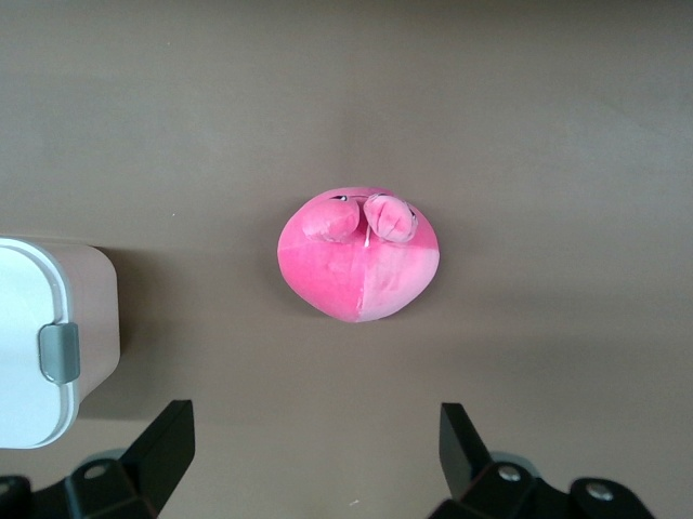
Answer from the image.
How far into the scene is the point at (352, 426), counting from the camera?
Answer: About 0.599 m.
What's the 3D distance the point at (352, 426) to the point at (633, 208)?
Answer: About 0.483 m.
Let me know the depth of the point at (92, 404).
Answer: About 0.607 m.
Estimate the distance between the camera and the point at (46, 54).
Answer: About 0.541 m.
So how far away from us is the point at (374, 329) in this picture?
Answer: About 0.578 m.
